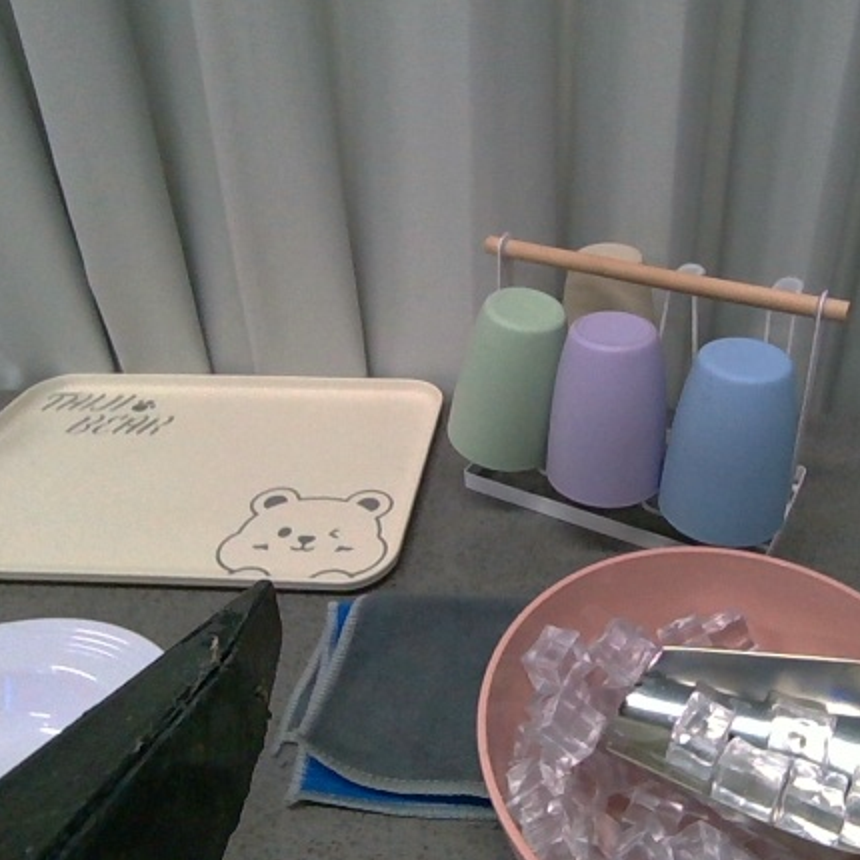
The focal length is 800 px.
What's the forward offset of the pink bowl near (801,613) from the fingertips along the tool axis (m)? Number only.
0.213
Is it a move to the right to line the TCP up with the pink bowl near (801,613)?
Yes
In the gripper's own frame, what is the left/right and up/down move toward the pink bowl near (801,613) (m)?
0.125 to the right / 0.203 down
